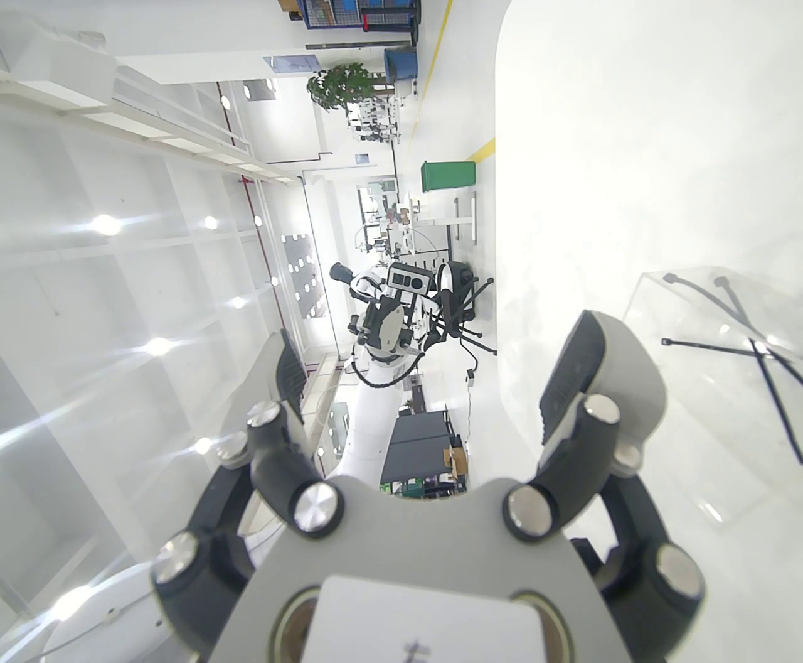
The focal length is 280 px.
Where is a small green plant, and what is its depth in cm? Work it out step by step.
Position in the image: (339, 86)
Edges: (311, 96), (372, 77)
Size in pixels = √((372 - 311)² + (96 - 77)²) = 64 px
Actual size ≈ 104.4 cm
Depth = focal length · actual size / size in pixels = 280 · 104.4 / 64 = 456.8 cm
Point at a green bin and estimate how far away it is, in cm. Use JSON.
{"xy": [444, 173], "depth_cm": 240.8}
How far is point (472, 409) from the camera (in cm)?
367.8
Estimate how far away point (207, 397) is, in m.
5.077
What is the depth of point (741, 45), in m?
0.127
